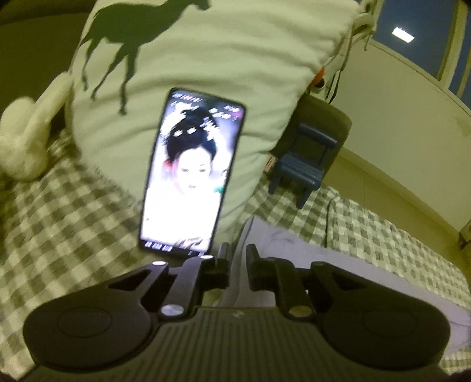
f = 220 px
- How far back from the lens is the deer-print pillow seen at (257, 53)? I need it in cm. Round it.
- 17 centimetres
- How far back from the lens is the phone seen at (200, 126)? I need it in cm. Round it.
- 18 centimetres
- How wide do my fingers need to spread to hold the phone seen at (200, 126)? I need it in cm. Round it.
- 7 centimetres
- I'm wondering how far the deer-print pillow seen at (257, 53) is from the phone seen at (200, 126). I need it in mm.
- 88 millimetres
